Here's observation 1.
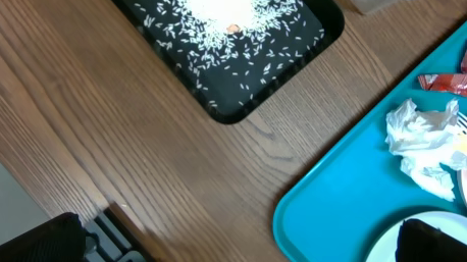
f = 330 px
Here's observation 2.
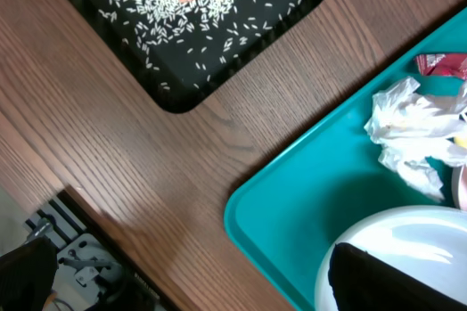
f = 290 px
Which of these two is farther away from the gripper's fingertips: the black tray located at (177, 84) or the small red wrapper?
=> small red wrapper
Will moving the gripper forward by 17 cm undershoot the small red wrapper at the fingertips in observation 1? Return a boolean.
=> true
